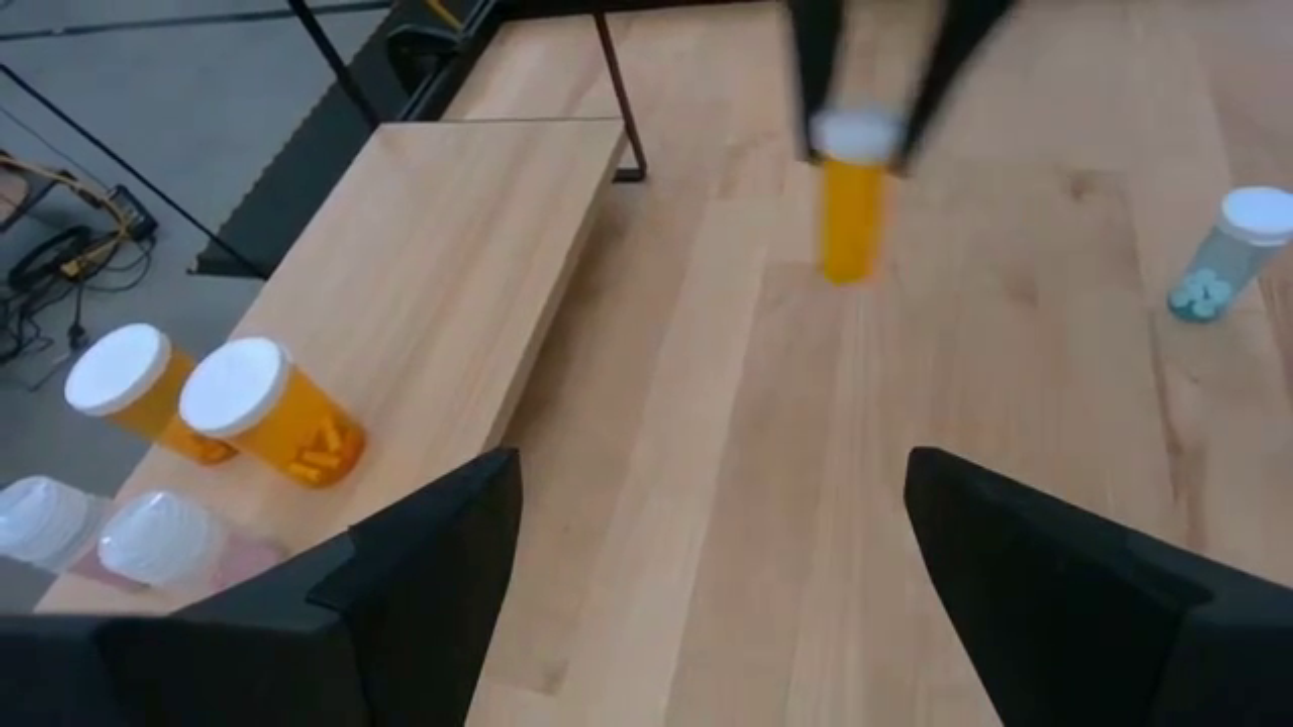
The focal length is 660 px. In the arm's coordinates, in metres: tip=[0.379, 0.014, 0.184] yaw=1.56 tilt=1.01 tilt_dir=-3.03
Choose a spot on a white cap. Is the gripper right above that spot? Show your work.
White cap: at (114, 374)
Spot straight below the gripper: (769, 703)
Error right in the image ≈ -0.265 m
Error up in the image ≈ 0.119 m
Image right, in the arm's axes = (cos(yaw), sin(yaw)) = (cos(1.56), sin(1.56)) = (0.011, 1.000)
Image up, in the arm's axes = (-sin(yaw), cos(yaw)) = (-1.000, 0.011)
Move = error right × image right + error up × image up = -0.265 × (0.011, 1.000) + 0.119 × (-1.000, 0.011) = (-0.122, -0.264) m
Goal = tip + move = (0.379, 0.014) + (-0.122, -0.264) = (0.257, -0.250) m
Length of the move = √((-0.122)² + (-0.264)²) = 0.291 m
Lined up (within 0.02 m)? 0.291 ≥ 0.02, so no
